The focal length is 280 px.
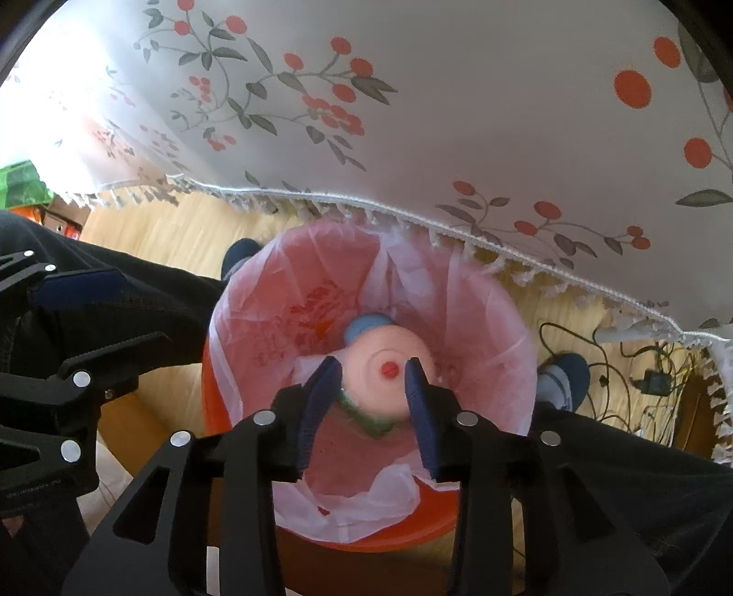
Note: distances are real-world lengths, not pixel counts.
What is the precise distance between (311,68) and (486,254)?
14.2 cm

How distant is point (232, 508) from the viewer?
45 mm

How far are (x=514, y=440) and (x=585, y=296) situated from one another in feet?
0.394

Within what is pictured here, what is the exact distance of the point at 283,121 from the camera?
110 mm

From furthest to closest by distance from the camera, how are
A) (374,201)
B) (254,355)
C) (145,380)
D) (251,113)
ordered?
(145,380)
(254,355)
(374,201)
(251,113)

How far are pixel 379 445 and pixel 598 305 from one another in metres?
0.494

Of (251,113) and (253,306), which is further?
(253,306)

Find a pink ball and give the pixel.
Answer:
[390,381]

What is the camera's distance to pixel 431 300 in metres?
0.297

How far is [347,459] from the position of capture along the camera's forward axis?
0.333 m

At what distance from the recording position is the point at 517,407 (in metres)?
0.182

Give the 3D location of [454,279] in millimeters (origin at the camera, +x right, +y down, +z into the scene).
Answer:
(75, -16, 224)

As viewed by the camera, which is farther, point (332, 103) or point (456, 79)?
point (332, 103)

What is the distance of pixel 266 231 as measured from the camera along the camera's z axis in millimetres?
571

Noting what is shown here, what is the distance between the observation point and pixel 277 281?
0.869 ft

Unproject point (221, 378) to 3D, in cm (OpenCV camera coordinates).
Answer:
(-13.6, 7.5, 23.6)

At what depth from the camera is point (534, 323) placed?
0.443 meters

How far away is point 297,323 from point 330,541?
0.834 feet
